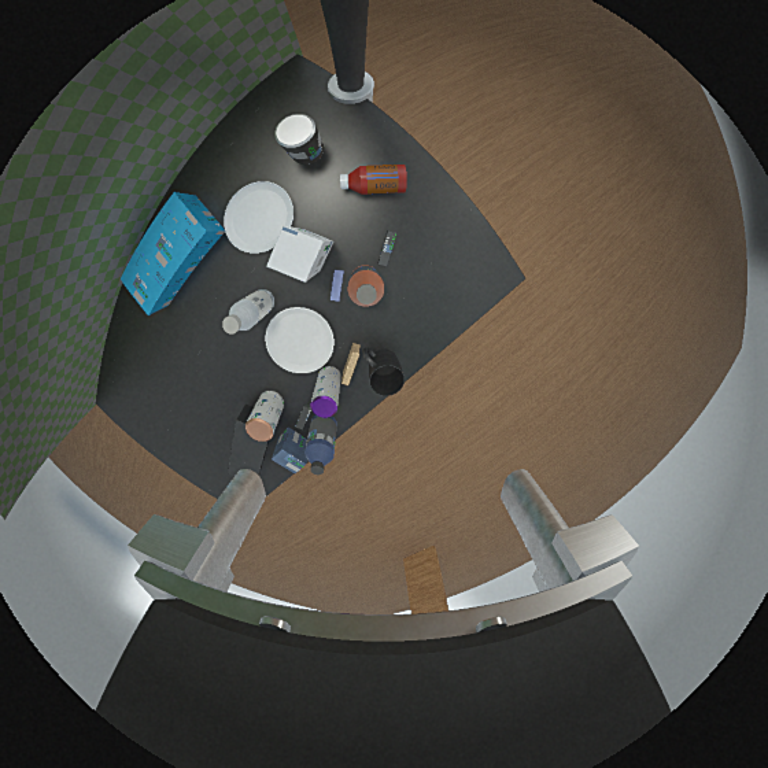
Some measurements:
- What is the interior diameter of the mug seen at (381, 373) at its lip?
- 69 millimetres
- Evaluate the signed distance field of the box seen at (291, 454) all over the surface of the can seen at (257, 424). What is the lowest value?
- 57 millimetres
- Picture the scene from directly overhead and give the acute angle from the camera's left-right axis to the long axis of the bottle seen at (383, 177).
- 3 degrees
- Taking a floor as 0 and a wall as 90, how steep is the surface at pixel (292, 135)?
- 0 degrees
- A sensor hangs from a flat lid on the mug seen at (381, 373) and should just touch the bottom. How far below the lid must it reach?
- 85 millimetres
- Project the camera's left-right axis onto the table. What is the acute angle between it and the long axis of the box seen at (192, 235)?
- 36 degrees
